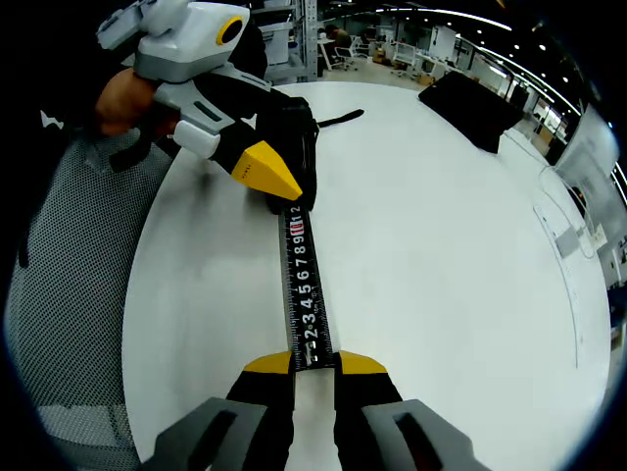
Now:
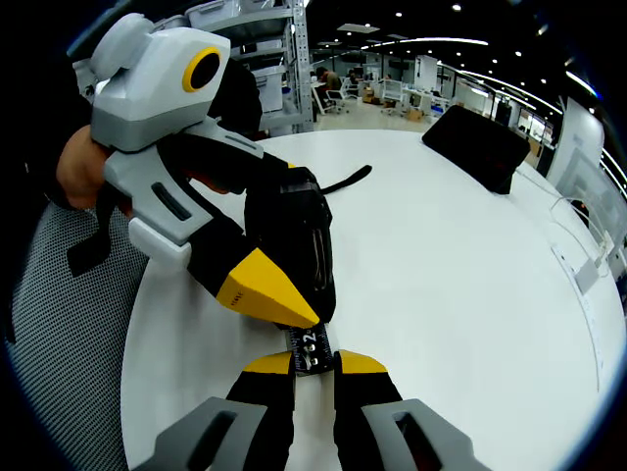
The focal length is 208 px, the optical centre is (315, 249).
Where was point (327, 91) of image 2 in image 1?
[336, 48]
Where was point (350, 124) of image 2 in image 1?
[356, 80]
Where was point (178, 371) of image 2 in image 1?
[183, 262]
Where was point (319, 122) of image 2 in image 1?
[325, 76]
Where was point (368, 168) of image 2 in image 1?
[361, 111]
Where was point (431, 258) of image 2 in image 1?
[406, 182]
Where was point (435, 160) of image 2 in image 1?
[427, 114]
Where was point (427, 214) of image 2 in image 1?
[409, 151]
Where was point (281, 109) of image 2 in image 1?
[287, 62]
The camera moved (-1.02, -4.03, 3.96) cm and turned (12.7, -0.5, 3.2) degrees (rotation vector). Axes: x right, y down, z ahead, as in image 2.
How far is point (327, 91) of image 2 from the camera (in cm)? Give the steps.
In image 1: (336, 48)
Lens distortion: too large to triangulate
Depth: about 309.1 cm
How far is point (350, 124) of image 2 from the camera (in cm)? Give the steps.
In image 1: (356, 80)
Lens distortion: too large to triangulate
Depth: about 259.3 cm
